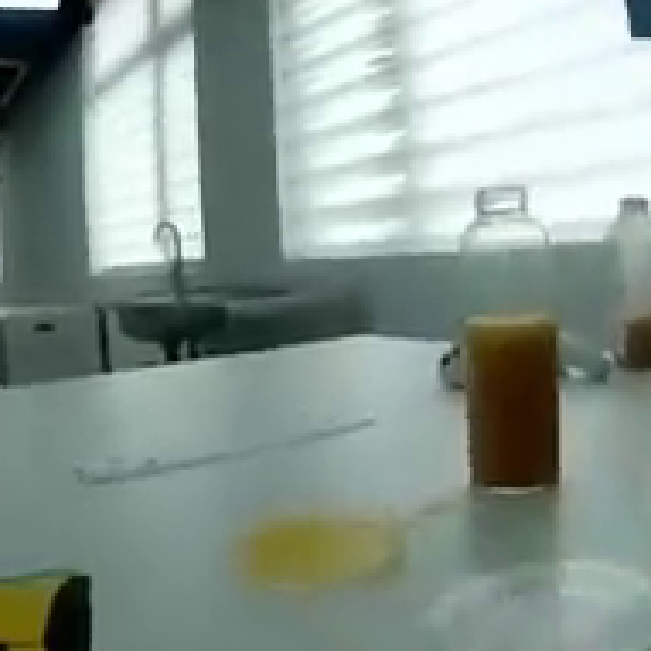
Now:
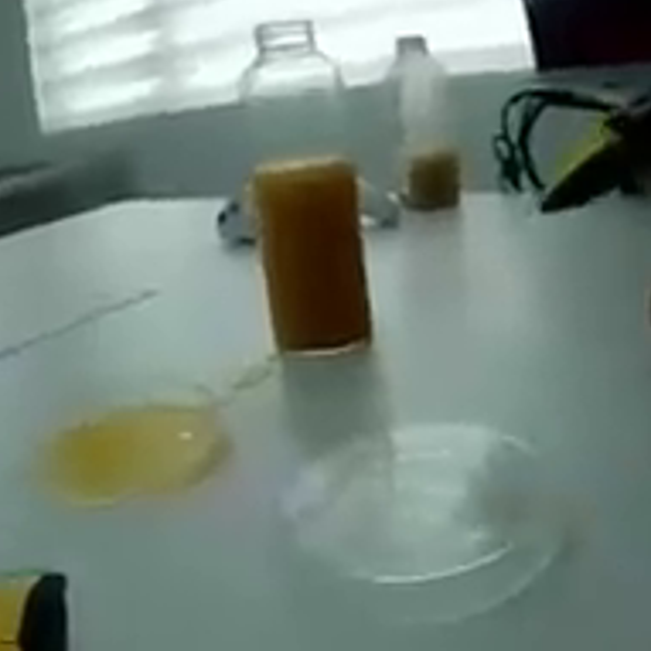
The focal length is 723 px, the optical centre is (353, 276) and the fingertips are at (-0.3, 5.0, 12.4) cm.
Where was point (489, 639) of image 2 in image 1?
out of view
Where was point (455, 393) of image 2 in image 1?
[624, 534]
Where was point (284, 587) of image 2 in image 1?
out of view
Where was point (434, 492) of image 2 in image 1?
[586, 614]
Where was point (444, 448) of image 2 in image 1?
[605, 578]
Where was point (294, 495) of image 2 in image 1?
[458, 603]
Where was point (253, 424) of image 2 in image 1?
[434, 543]
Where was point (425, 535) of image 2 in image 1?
[572, 647]
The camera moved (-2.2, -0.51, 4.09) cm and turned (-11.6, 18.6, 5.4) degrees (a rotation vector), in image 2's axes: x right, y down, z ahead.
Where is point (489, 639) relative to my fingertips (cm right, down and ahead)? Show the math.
Match in image 1: out of view, so can't triangulate
Depth by eye ≈ 20.0 cm
Right of the camera ≈ 4.2 cm
Down from the camera ≈ 11.2 cm
From the fingertips = (right, down, depth) − fingertips = (4.2, 11.2, 20.0) − (-0.3, 5.0, 12.4) = (4.5, 6.2, 7.6) cm
Would closing now pinch that exact spot? no
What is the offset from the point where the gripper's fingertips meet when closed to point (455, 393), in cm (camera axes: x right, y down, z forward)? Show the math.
Match in image 1: (624, 534)
Lens distortion: too large to triangulate
Depth by eye ≈ 37.8 cm
Right of the camera = (x − centre x) × depth ÷ focal length = (455 − 353) × 37.8 ÷ 723 = 5.3 cm
Down from the camera = (y − centre y) × depth ÷ focal length = (393 − 276) × 37.8 ÷ 723 = 6.1 cm
From the fingertips = (right, down, depth) − fingertips = (5.3, 6.1, 37.8) − (-0.3, 5.0, 12.4) = (5.6, 1.1, 25.4) cm
Would closing now pinch that exact spot? no
